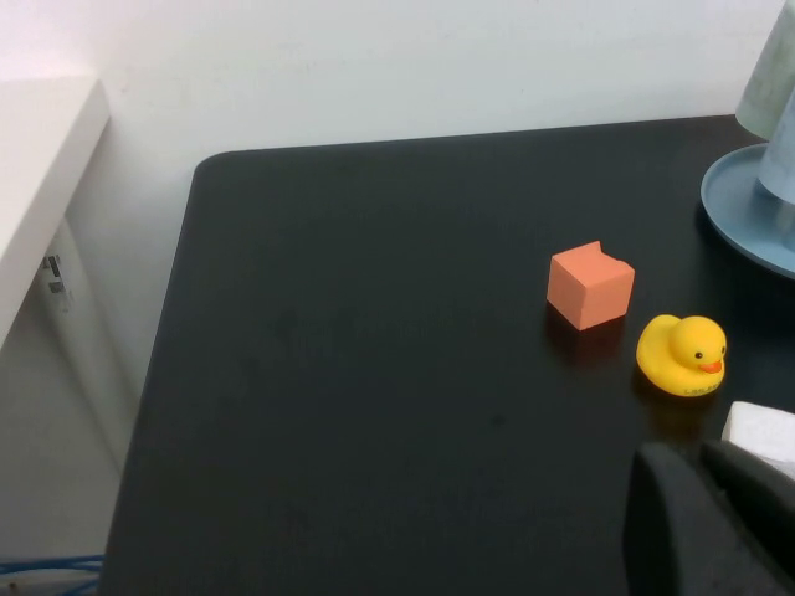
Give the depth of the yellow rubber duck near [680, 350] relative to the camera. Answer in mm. Roughly 453 millimetres
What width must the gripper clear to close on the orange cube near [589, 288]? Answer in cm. Roughly 5.8 centimetres
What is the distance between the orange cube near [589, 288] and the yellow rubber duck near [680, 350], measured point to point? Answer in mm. Roughly 68 millimetres
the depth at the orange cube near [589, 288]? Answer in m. Roughly 0.486 metres
